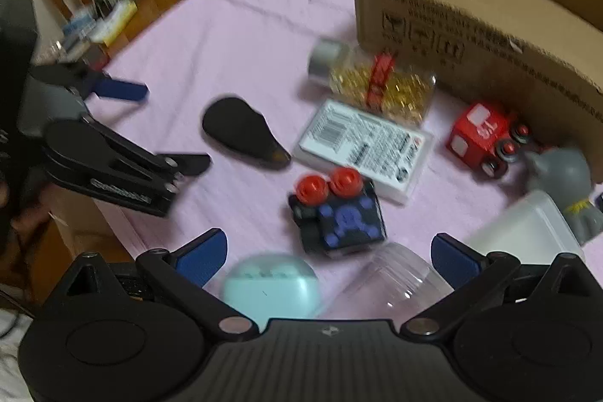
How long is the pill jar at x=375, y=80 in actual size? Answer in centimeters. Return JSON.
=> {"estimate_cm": 9.0}
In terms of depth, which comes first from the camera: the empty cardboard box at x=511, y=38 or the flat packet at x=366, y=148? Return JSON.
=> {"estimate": "empty cardboard box"}
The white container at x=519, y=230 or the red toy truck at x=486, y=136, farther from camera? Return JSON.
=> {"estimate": "red toy truck"}
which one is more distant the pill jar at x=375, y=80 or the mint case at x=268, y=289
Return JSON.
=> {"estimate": "pill jar"}
